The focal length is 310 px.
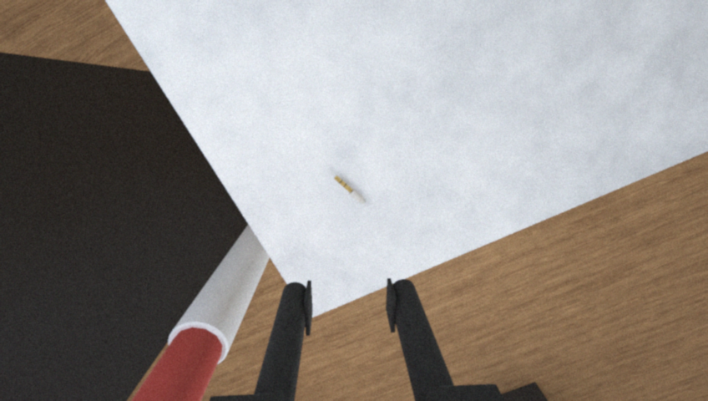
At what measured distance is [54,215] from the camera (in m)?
0.549

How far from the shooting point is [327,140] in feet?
1.304

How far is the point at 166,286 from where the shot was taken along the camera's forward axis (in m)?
0.716

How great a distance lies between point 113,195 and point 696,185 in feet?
7.198

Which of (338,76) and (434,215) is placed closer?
(338,76)

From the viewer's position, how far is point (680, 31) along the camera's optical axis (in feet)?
1.223

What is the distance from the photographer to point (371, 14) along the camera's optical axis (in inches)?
13.91

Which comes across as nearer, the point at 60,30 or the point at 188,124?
the point at 188,124

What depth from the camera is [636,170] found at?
429 mm

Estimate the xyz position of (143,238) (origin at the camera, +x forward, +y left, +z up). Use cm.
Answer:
(71.2, 48.9, -8.8)

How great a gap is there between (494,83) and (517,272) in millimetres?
1363

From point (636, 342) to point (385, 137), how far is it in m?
2.136

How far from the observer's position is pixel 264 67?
366mm

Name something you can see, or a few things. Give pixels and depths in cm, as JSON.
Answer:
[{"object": "plug", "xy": [351, 191], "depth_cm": 41.2}]

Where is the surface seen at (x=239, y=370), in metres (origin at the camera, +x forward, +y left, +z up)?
(1.616, 0.604, -0.895)

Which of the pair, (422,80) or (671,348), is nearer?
(422,80)

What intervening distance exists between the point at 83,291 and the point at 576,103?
82.6cm

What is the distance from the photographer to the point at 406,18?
35.6 centimetres
